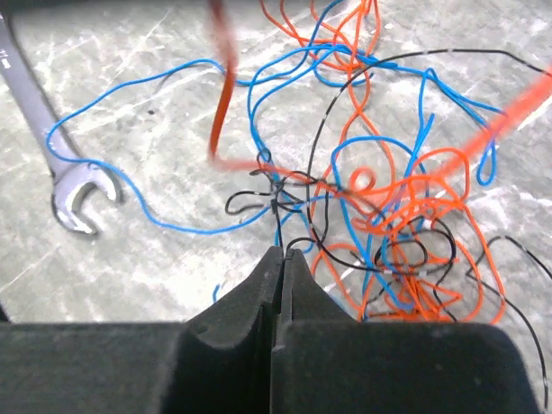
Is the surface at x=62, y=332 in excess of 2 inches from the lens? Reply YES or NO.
NO.
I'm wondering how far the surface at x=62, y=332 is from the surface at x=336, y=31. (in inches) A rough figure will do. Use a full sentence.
The 3D distance between the surface at x=336, y=31 and the surface at x=62, y=332 comes to 10 inches.
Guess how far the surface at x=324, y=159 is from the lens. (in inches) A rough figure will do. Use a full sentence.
The camera is separated from the surface at x=324, y=159 by 10 inches.
